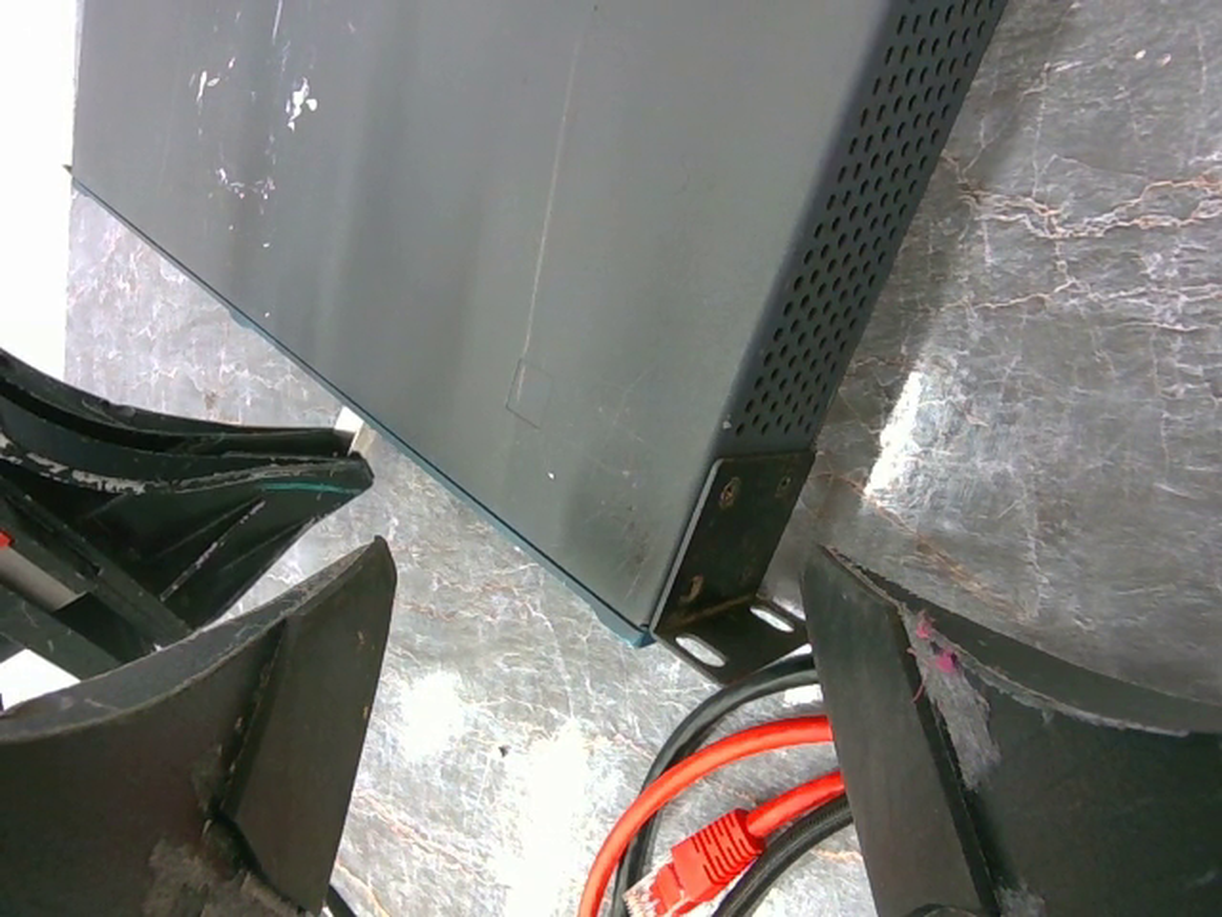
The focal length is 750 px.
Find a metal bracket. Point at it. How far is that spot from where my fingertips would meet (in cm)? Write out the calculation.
Where the fingertips would meet: at (597, 564), depth ≈ 14.9 cm
Metal bracket: at (715, 621), depth ≈ 16.9 cm
Ahead = object depth − fingertip depth = 16.9 − 14.9 = 2.0 cm
Right of the fingertips ≈ 2.6 cm
Down from the fingertips ≈ 1.6 cm
Straight-line distance = √(ahead² + right² + down²) = √(2.0² + 2.6² + 1.6²) = 3.6 cm
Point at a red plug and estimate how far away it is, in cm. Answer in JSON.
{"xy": [722, 849], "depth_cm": 18.2}
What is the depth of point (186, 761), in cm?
7.5
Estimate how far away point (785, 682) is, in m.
0.179
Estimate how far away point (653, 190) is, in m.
0.151
